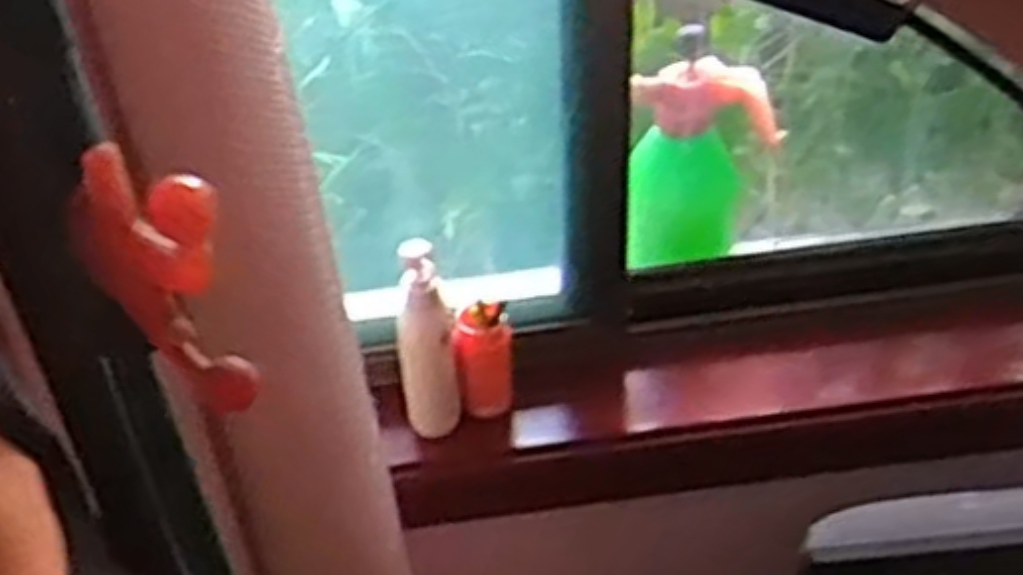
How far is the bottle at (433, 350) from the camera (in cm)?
113.9
